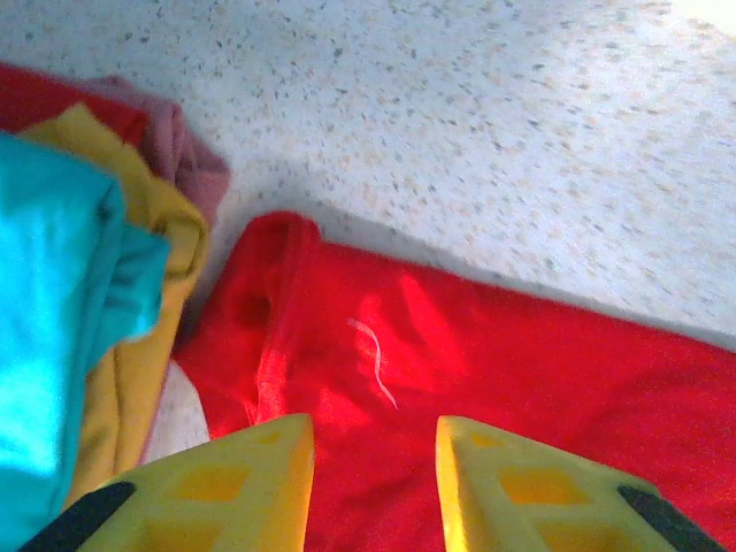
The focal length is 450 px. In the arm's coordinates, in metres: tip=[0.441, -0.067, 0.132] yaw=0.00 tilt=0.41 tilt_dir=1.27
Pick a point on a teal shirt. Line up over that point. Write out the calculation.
Teal shirt: pixel (81, 270)
Where the gripper would land: (345, 336)
Gap right in the image ~ -0.067 m
Gap up in the image ~ 0.034 m
Image right, in the arm's axes = (cos(yaw), sin(yaw)) = (cos(0.00), sin(0.00)) = (1.000, 0.000)
Image up, in the arm's axes = (-sin(yaw), cos(yaw)) = (0.000, 1.000)
Move = gap right * image right + gap up * image up = -0.067 * (1.000, 0.000) + 0.034 * (0.000, 1.000) = (-0.067, 0.034) m
Goal = tip + move = (0.441, -0.067) + (-0.067, 0.034) = (0.374, -0.033) m
Length of the move = sqrt((-0.067)**2 + 0.034**2) = 0.075 m
Lined up before moving (within 0.02 m)? 0.075 >= 0.02, so no
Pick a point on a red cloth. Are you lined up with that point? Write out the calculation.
Red cloth: pixel (627, 396)
Where the gripper would land: (345, 336)
Gap right in the image ~ 0.141 m
Gap up in the image ~ -0.036 m
Image right, in the arm's axes = (cos(yaw), sin(yaw)) = (cos(0.00), sin(0.00)) = (1.000, 0.000)
Image up, in the arm's axes = (-sin(yaw), cos(yaw)) = (0.000, 1.000)
Move = gap right * image right + gap up * image up = 0.141 * (1.000, 0.000) + (-0.036) * (0.000, 1.000) = (0.141, -0.036) m
Goal = tip + move = (0.441, -0.067) + (0.141, -0.036) = (0.582, -0.103) m
Length of the move = sqrt(0.141**2 + (-0.036)**2) = 0.146 m
Lined up (within 0.02 m)? 0.146 >= 0.02, so no
